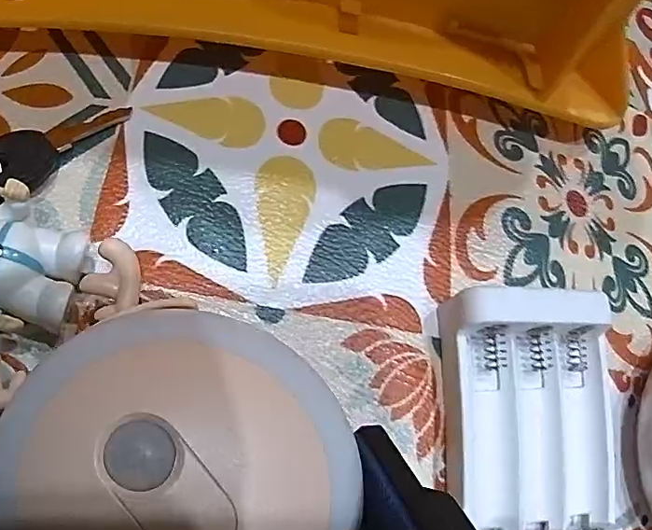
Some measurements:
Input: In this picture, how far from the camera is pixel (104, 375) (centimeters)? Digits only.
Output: 9.2
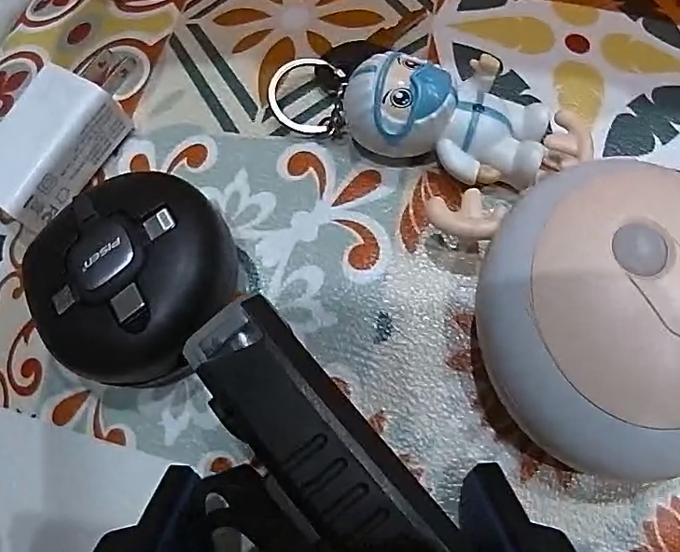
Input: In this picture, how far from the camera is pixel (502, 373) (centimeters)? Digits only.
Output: 11.0
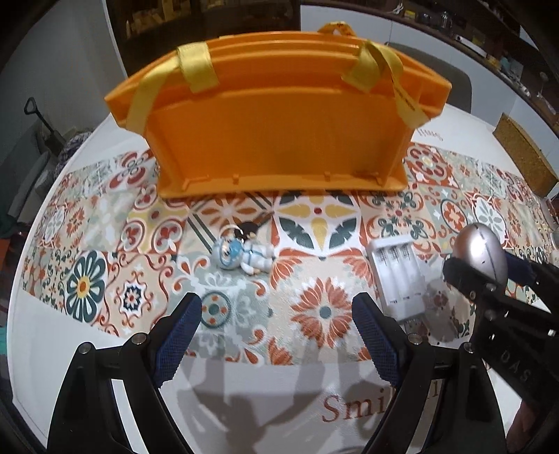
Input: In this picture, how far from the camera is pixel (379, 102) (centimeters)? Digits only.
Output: 13.2
